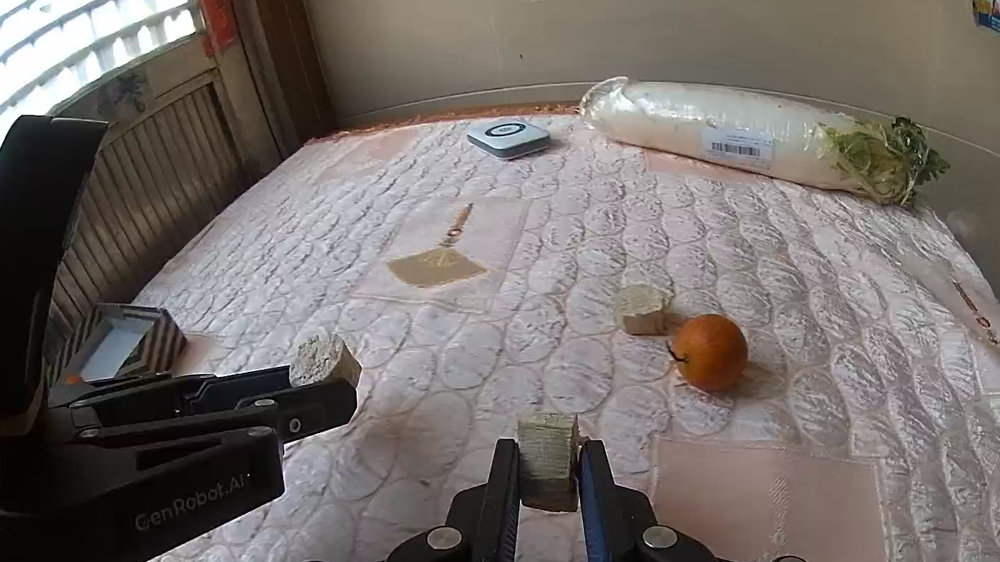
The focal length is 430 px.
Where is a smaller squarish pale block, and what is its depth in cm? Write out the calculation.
Position in the image: (550, 458)
Edge pixels: (544, 511), (550, 413)
Span in pixels = √((550 - 544)² + (511 - 413)²) = 98 px
Actual span ≈ 2.9 cm
Depth = focal length · actual span / span in pixels = 430 · 2.9 / 98 = 12.7 cm
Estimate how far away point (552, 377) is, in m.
0.20
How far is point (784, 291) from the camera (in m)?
0.22
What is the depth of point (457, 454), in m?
0.18
